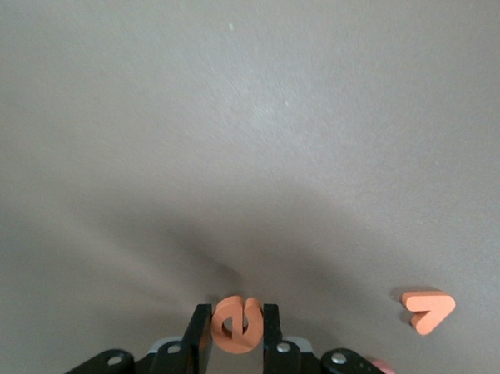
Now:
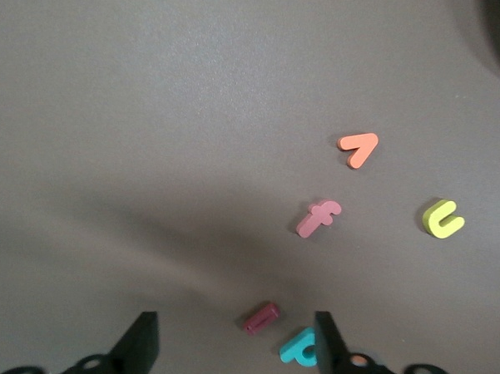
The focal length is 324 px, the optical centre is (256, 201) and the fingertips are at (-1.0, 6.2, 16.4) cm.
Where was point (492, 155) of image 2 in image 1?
out of view
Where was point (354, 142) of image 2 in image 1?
[424, 304]
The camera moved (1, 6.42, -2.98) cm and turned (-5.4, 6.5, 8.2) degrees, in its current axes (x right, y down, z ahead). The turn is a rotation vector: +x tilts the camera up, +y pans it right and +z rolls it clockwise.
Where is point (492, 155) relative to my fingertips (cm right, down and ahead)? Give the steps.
Same point in image 1: out of view, so can't triangulate
Depth by eye ≈ 22.8 cm
Right of the camera ≈ 16.8 cm
Down from the camera ≈ -3.3 cm
Offset = (right, down, depth) − fingertips = (16.8, -3.3, 22.8) − (-1.0, 6.2, 16.4) = (17.8, -9.5, 6.4) cm
If I closed now, would that point be between the fingertips? no
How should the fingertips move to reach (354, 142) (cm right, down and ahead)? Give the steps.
Same point in image 1: (424, 304)
Lens distortion: small
Corrected for the turn = (424, 304) rotated by (5.4, -6.5, -8.2) degrees = (387, 247)
Parallax in y = 247 − 142 = 105 px
Pixels from centre = 247 − 201 = 46 px
Depth = (focal length × move down − pixels from centre × move ahead) ÷ parallax = (324 × 6.42 − 46 × (-2.98)) ÷ 105 = (2080.08 − (-137.08)) ÷ 105 = 2217.16 ÷ 105 = 21.1 cm
Right of the camera = (x − centre x) × depth ÷ focal length = (354 − 256) × 21.1 ÷ 324 = 6.4 cm
Down from the camera = (y − centre y) × depth ÷ focal length = (142 − 201) × 21.1 ÷ 324 = -3.8 cm
Offset = (right, down, depth) − fingertips = (6.4, -3.8, 21.1) − (-1.0, 6.2, 16.4) = (7.4, -10.0, 4.7) cm
If I closed now, would that point be between the fingertips? no
